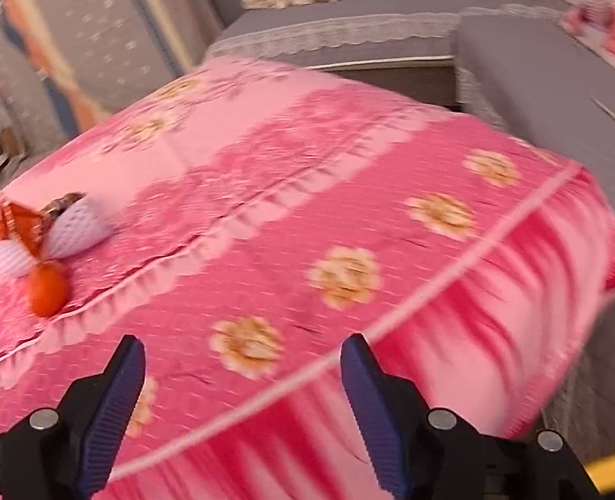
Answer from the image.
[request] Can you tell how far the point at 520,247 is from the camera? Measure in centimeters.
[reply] 26.5 centimeters
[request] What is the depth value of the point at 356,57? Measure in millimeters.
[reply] 1279 millimeters
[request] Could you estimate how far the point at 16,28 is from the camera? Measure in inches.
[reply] 65.0 inches
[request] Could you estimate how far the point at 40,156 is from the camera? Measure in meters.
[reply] 2.245 meters
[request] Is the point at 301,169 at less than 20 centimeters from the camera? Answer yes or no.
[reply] no
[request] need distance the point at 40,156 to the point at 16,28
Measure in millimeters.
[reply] 949 millimeters
